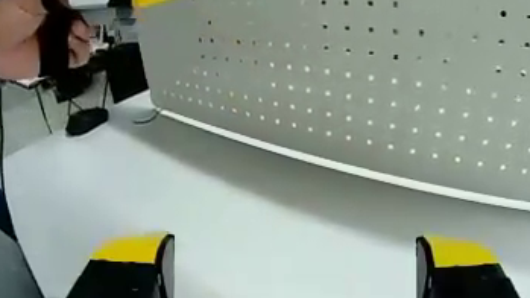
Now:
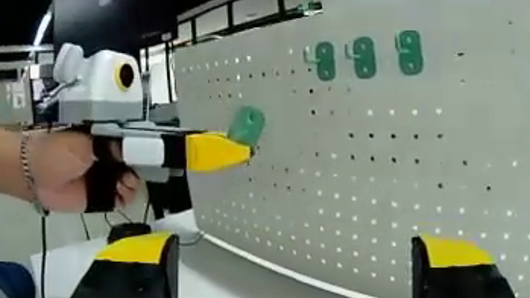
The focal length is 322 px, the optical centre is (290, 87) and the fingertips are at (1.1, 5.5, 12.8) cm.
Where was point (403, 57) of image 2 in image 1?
out of view
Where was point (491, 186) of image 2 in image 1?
[448, 58]
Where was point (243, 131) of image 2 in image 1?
out of view
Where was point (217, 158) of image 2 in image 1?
out of view
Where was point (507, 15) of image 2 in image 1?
out of view
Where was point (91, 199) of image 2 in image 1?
[44, 60]
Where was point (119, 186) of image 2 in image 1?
[70, 39]
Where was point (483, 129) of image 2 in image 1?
out of view
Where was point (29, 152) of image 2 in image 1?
out of view
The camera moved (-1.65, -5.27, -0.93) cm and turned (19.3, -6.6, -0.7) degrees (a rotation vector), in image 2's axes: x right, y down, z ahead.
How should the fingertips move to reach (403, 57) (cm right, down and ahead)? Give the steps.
In image 1: out of view, so can't triangulate
Estimated depth ≈ 31.2 cm
Right of the camera ≈ 11.4 cm
Down from the camera ≈ -3.1 cm
Offset = (right, down, depth) - fingertips = (11.4, -3.1, 31.2) - (1.1, 5.5, 12.8) = (10.3, -8.6, 18.4) cm
Between the fingers? no
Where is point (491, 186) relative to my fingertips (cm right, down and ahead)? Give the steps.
In image 1: (448, 58)
Lens distortion: too large to triangulate
Estimated depth ≈ 25.7 cm
Right of the camera ≈ 19.4 cm
Down from the camera ≈ 9.5 cm
Offset = (right, down, depth) - fingertips = (19.4, 9.5, 25.7) - (1.1, 5.5, 12.8) = (18.3, 4.0, 12.9) cm
Between the fingers? no
